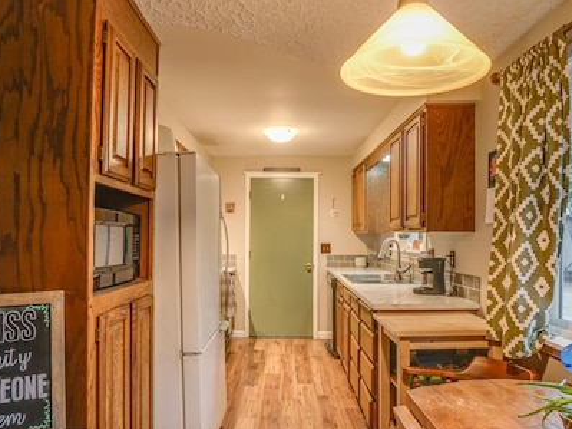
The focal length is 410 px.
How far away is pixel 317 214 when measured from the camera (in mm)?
5160

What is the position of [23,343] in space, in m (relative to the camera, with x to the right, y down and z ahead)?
(-0.75, 0.37, 1.17)

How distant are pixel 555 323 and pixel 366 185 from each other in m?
2.69

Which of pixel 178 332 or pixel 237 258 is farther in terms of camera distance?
pixel 237 258

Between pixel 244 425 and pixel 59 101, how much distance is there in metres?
2.37

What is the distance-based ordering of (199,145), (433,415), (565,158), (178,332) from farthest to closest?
(199,145) > (178,332) > (565,158) > (433,415)

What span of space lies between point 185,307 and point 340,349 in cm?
237

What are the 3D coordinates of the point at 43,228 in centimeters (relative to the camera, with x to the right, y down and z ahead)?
(-77, 5, 133)

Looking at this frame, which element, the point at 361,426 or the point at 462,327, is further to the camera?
the point at 361,426

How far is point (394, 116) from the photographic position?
3.42 metres

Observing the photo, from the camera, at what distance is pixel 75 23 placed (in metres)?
1.36

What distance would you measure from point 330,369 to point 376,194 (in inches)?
69.9

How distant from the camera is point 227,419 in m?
2.88

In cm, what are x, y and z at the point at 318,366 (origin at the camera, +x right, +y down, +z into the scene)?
(34, 154, 404)

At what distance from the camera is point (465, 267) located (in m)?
2.60

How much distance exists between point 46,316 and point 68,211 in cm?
33

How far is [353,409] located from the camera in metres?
3.02

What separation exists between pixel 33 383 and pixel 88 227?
0.48m

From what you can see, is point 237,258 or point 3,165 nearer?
point 3,165

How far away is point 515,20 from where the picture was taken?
6.28ft

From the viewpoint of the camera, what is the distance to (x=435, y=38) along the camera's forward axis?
1.12 m

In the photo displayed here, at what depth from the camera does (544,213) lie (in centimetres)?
170

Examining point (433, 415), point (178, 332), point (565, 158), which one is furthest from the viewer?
point (178, 332)
